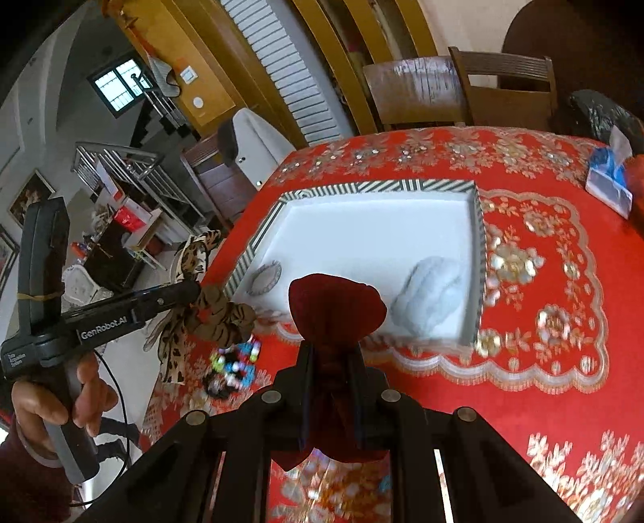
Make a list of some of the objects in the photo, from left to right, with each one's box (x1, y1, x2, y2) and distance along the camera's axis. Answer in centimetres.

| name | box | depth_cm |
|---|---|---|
| leopard print scarf | [144, 231, 256, 383] | 19.4 |
| wooden chair | [180, 135, 257, 231] | 97.9 |
| white tray | [225, 179, 486, 345] | 33.3 |
| wooden chair | [363, 56, 468, 129] | 64.1 |
| light blue fluffy scrunchie | [390, 256, 468, 339] | 21.1 |

